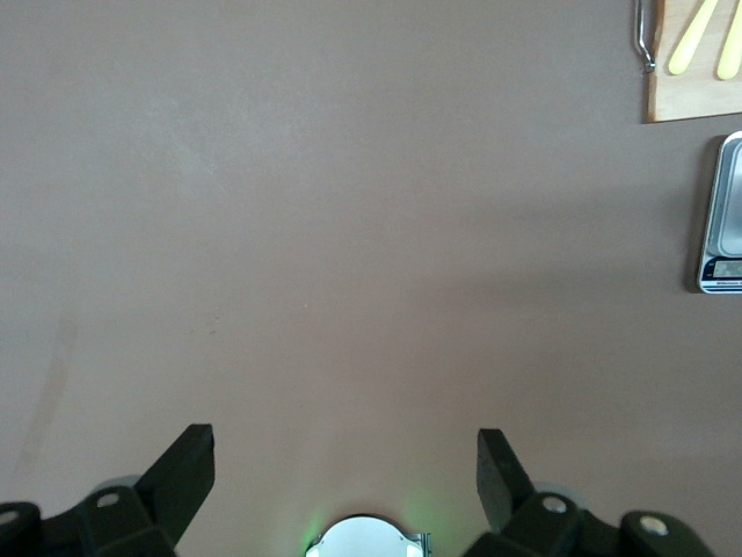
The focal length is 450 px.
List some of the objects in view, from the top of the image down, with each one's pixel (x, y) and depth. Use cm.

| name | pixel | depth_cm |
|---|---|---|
| yellow utensil | [679, 60] | 51.7 |
| wooden tray | [698, 92] | 53.1 |

